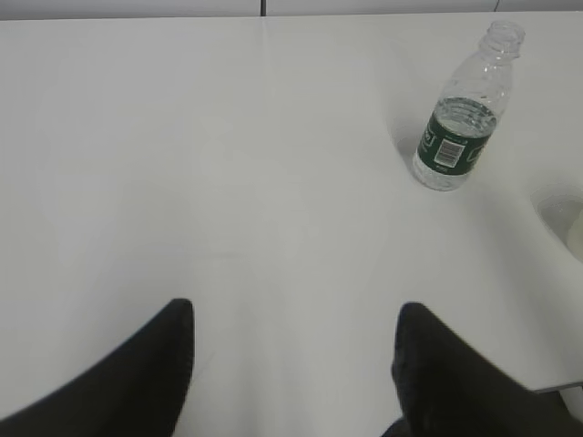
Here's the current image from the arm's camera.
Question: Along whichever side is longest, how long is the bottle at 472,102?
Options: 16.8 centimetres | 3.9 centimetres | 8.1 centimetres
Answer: 16.8 centimetres

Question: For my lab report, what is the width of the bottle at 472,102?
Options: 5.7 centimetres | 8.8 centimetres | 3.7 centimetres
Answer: 5.7 centimetres

